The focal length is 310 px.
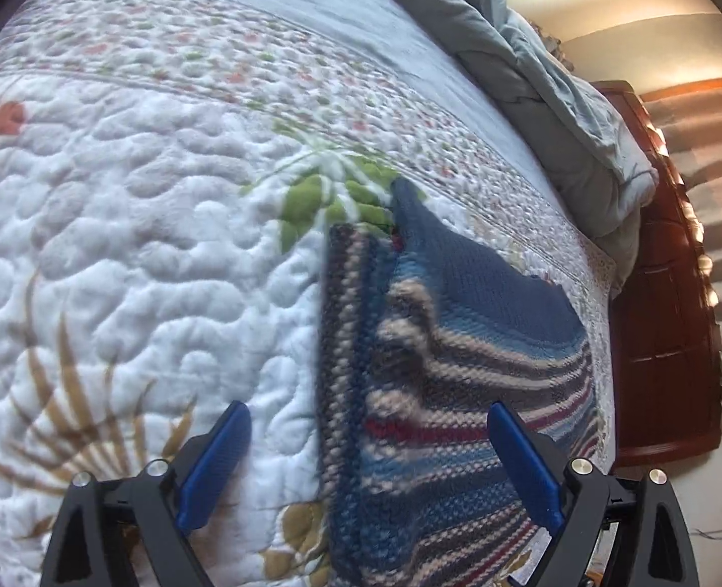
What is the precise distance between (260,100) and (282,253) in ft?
0.34

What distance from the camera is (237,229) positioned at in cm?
12.6

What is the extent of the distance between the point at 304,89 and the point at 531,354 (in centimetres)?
26.8

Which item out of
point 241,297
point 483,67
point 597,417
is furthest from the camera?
point 483,67

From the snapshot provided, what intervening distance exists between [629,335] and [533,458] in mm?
1281

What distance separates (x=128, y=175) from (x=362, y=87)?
0.22 metres

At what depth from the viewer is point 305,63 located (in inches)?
7.80

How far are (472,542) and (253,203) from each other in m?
0.21

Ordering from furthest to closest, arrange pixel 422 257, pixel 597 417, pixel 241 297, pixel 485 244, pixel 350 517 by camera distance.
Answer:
1. pixel 597 417
2. pixel 485 244
3. pixel 422 257
4. pixel 241 297
5. pixel 350 517

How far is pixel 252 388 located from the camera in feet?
0.37

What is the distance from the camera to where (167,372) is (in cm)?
9.1

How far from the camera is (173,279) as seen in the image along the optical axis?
102 millimetres

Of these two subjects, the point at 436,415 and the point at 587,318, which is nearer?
the point at 436,415

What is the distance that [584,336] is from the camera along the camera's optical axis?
0.40 metres

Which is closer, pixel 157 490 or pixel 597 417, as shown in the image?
pixel 157 490

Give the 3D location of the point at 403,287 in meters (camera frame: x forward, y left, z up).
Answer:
(0.127, -0.017, 0.002)

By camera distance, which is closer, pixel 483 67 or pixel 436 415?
pixel 436 415

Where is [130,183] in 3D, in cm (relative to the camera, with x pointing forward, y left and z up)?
(9.5, 9.5, 4.7)

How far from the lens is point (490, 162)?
0.38 metres

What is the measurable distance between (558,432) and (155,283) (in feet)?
0.97

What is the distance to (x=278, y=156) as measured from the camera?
0.503ft

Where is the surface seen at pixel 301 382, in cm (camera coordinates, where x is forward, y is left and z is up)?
(12.7, 2.6, -3.8)

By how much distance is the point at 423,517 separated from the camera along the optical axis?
115 mm
